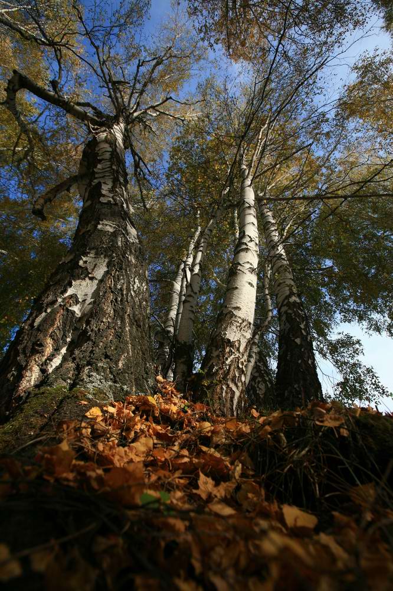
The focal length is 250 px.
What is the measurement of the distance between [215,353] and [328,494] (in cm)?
167

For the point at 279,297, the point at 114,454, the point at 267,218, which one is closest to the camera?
the point at 114,454

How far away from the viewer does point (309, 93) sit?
5980mm

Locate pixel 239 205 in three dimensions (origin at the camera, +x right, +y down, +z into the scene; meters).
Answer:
(0.71, -1.46, 4.12)

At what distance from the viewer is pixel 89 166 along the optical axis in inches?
141

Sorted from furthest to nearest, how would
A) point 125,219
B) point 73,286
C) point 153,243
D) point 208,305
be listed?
point 208,305 → point 153,243 → point 125,219 → point 73,286

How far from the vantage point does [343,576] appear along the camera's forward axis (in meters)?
0.44

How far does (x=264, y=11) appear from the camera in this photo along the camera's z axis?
15.4 ft

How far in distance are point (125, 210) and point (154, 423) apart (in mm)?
2277

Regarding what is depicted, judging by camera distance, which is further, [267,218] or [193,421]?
[267,218]

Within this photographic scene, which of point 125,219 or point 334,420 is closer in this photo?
point 334,420

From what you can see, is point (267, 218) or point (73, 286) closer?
point (73, 286)

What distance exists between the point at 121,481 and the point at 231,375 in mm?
1787

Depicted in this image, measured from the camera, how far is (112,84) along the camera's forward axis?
192 inches

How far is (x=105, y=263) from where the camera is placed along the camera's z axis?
2.31m

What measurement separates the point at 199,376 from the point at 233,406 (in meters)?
0.48

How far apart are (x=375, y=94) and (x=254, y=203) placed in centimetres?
797

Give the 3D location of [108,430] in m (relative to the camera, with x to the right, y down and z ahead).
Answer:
(-0.45, 0.69, 1.29)

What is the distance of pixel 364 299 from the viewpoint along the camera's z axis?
7.33 meters

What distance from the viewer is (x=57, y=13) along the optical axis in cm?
796

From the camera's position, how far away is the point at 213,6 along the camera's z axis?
529 centimetres

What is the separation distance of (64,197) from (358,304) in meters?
11.2

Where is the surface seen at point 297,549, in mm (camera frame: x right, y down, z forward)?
(181, 452, 450)
